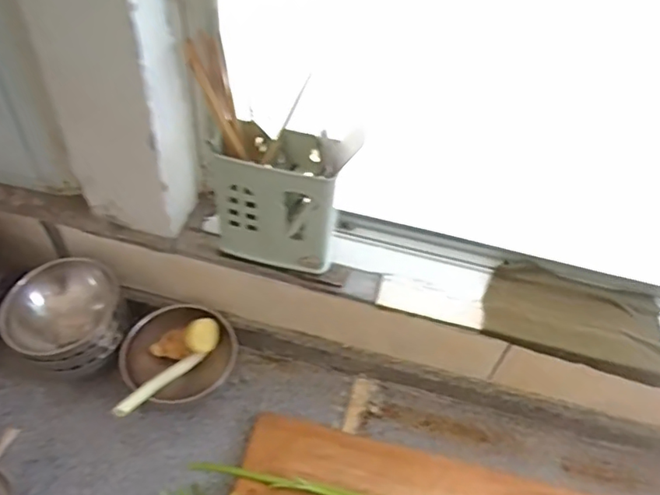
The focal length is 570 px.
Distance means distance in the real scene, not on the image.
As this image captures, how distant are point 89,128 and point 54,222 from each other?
0.18m

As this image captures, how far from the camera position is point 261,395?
2.515 feet

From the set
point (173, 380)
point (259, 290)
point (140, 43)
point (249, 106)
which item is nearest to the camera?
point (140, 43)

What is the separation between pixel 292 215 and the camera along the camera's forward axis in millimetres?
678

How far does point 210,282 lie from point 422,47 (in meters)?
0.42

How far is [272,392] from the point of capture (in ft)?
2.54

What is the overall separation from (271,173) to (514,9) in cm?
32.8

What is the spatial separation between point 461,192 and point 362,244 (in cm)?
15.6

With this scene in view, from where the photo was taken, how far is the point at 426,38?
65.9cm

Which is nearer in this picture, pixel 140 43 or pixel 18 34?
pixel 140 43

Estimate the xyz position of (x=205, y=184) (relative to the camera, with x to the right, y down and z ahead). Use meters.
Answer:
(-0.173, -0.087, 0.779)

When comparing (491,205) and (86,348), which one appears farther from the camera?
(491,205)

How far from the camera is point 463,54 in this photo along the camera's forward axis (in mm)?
677

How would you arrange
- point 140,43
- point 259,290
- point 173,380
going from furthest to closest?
point 259,290
point 173,380
point 140,43

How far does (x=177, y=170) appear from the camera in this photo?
2.321 ft

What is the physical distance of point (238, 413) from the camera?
74.5 centimetres

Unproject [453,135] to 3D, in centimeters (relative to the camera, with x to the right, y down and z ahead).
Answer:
(15.7, -14.3, 73.3)

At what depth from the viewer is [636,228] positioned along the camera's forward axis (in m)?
0.79

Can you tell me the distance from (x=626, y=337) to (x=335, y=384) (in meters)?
0.36

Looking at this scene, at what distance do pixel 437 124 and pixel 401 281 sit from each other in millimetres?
204

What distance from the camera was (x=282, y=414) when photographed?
2.415 ft

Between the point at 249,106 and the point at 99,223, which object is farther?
the point at 99,223

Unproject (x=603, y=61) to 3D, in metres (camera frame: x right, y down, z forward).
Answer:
(0.326, -0.223, 0.696)
